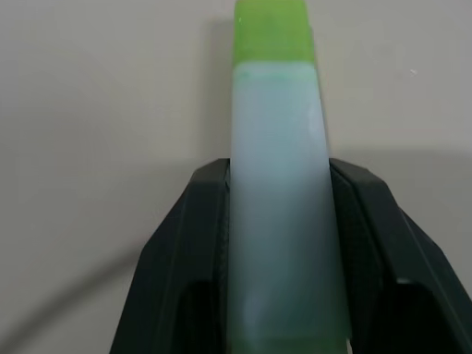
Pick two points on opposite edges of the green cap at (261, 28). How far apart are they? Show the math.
Actual size: about 2.3 cm
Edges: (234, 30), (308, 27)
Apparent size = sqrt((308 - 234)^2 + (30 - 27)^2) = 74 px
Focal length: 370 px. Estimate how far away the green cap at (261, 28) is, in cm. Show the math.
Depth = focal length * actual size / apparent size = 370 * 2.3 / 74 = 11.5 cm
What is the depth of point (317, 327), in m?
0.070
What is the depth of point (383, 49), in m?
0.116
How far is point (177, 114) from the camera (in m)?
0.107
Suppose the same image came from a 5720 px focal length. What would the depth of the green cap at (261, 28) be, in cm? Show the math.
Depth = focal length * actual size / apparent size = 5720 * 2.3 / 74 = 177.8 cm
